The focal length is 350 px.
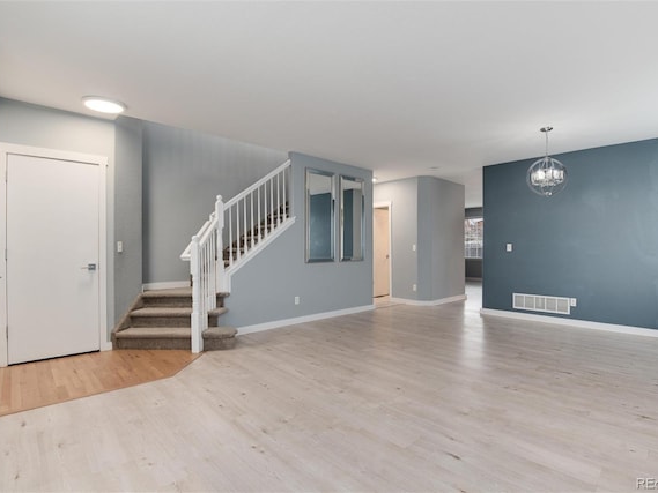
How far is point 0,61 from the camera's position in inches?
114

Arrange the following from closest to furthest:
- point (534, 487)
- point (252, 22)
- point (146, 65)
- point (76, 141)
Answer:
point (534, 487), point (252, 22), point (146, 65), point (76, 141)

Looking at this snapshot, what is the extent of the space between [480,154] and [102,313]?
18.7 ft

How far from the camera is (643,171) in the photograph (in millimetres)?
4799

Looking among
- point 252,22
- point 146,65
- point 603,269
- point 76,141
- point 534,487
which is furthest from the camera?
point 603,269

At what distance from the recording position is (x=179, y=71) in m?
3.01

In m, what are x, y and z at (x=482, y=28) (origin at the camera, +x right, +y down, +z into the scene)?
(1.03, -1.46, 2.32)

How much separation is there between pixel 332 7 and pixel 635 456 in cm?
318

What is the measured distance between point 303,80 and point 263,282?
2974mm

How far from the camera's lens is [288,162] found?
5581 millimetres

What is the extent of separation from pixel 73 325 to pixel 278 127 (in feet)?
10.6

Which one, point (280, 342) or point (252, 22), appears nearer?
point (252, 22)

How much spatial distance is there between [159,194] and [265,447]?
450cm

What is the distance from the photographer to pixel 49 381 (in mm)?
3253

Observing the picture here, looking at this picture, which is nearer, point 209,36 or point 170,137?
point 209,36

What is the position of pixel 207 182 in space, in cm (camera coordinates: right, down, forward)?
(-203, -107, 602)

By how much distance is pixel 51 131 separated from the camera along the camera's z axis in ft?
12.8

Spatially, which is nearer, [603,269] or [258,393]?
[258,393]

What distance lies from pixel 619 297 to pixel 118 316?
6.74 metres

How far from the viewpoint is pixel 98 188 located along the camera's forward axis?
13.8 feet

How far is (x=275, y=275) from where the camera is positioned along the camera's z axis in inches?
211

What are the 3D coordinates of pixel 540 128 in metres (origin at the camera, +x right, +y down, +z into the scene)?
(2.64, -1.47, 4.31)

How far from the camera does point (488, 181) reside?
254 inches
